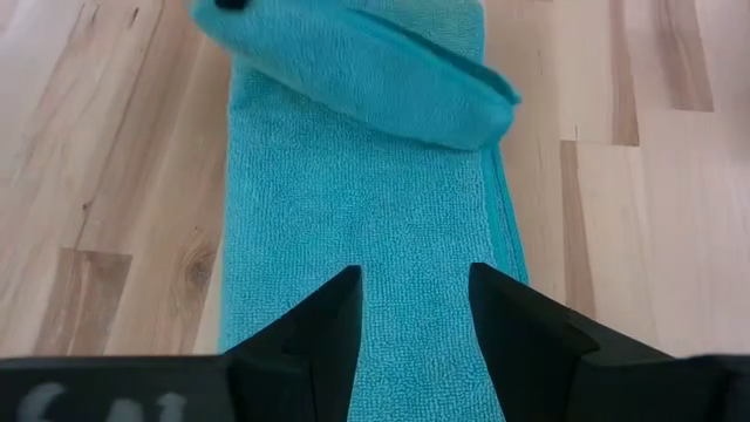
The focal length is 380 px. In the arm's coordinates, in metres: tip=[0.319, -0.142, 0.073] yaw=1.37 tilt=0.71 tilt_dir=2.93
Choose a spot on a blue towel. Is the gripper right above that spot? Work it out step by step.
Blue towel: pixel (370, 109)
Where the gripper would land: (399, 312)
Error right in the image: about -0.014 m
Error up in the image: about 0.099 m
Image right, in the arm's axes = (cos(yaw), sin(yaw)) = (cos(1.37), sin(1.37)) = (0.199, 0.980)
Image up, in the arm's axes = (-sin(yaw), cos(yaw)) = (-0.980, 0.199)
Move = error right * image right + error up * image up = -0.014 * (0.199, 0.980) + 0.099 * (-0.980, 0.199) = (-0.100, 0.006) m
Target = tip + move = (0.319, -0.142) + (-0.100, 0.006) = (0.219, -0.136) m
Distance to move = sqrt((-0.100)^2 + 0.006^2) = 0.100 m
Lined up (within 0.02 m)? 0.100 >= 0.02, so no
